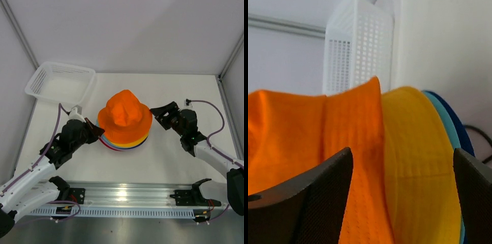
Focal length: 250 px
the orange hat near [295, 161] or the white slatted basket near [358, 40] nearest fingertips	The orange hat
